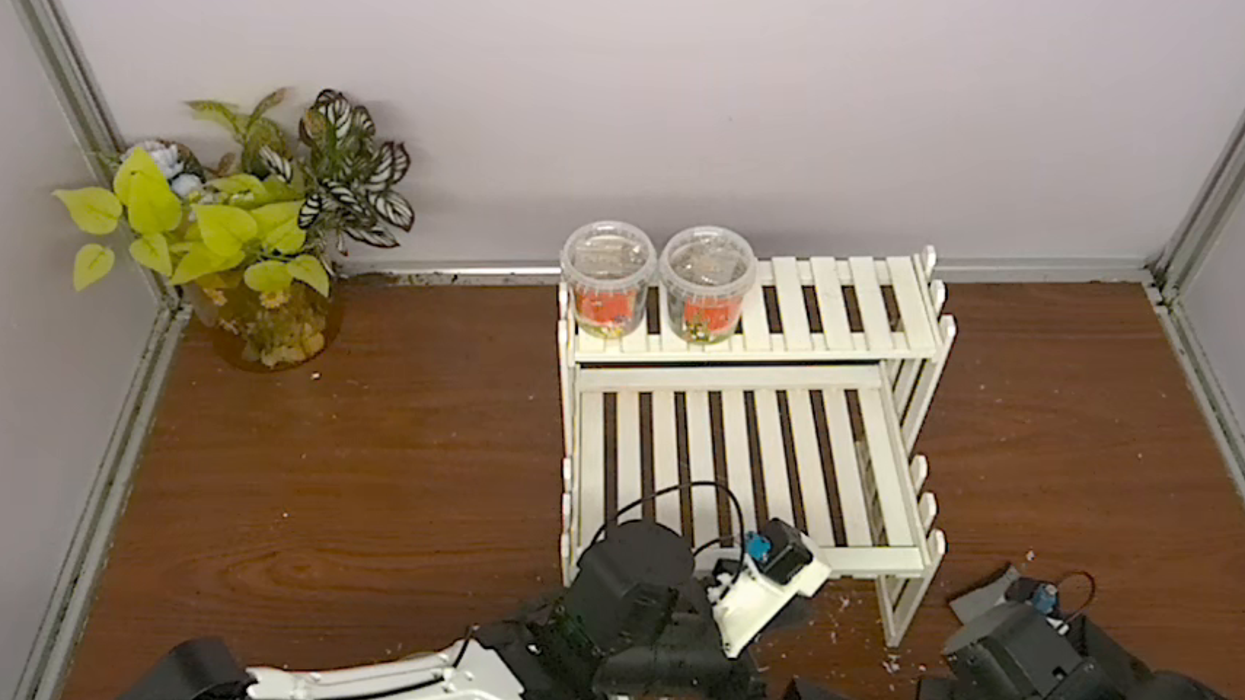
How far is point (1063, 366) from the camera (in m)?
1.169
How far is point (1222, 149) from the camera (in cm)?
112.2
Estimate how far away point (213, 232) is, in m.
0.957
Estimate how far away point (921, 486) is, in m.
0.869
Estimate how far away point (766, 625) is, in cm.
70.6
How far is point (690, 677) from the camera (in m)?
0.706
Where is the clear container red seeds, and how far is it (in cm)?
(609, 264), 76.8 cm
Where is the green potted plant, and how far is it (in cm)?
(254, 232), 97.8 cm
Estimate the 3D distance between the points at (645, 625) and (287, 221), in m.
0.534
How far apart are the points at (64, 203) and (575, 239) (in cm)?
51.5
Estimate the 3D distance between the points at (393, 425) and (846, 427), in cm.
47.1
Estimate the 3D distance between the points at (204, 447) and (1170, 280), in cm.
111.0
